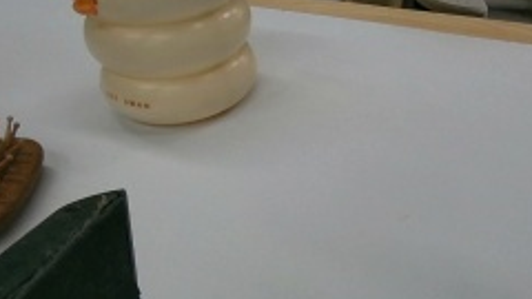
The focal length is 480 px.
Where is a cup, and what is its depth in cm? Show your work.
Pixel: (162, 23)
Endpoints: (84, 37), (248, 13)
Span in pixels = √((248 − 84)² + (37 − 13)²) = 166 px
Actual span ≈ 9.6 cm
Distance from the camera = focal length × actual span ÷ span in pixels = 480 × 9.6 ÷ 166 = 27.8 cm
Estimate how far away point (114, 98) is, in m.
0.29
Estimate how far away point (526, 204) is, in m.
0.23
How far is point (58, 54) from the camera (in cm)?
40.5
